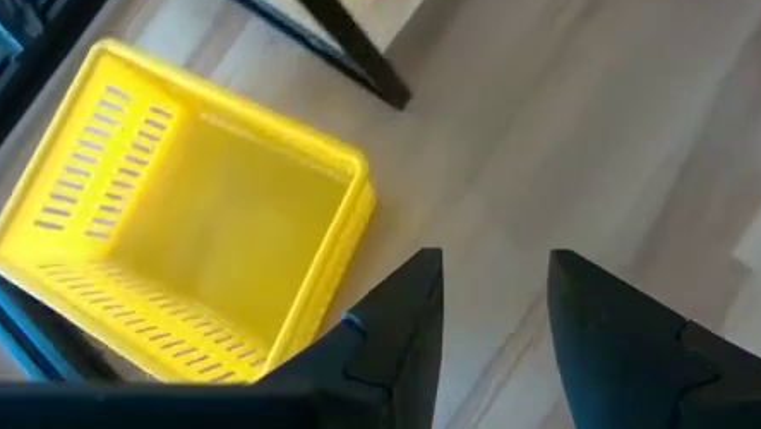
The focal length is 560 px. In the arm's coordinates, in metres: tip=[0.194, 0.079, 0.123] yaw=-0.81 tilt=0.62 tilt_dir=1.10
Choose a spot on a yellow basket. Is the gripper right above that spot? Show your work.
Yellow basket: at (182, 223)
Going straight down, the gripper lands at: (553, 295)
Error right in the image ~ -0.190 m
Error up in the image ~ 0.038 m
Image right, in the arm's axes = (cos(yaw), sin(yaw)) = (cos(-0.81), sin(-0.81)) = (0.689, -0.724)
Image up, in the arm's axes = (-sin(yaw), cos(yaw)) = (0.724, 0.689)
Move = error right * image right + error up * image up = -0.190 * (0.689, -0.724) + 0.038 * (0.724, 0.689) = (-0.103, 0.164) m
Target = tip + move = (0.194, 0.079) + (-0.103, 0.164) = (0.091, 0.243) m
Length of the move = sqrt((-0.103)**2 + 0.164**2) = 0.194 m
Lined up (within 0.02 m)? 0.194 >= 0.02, so no
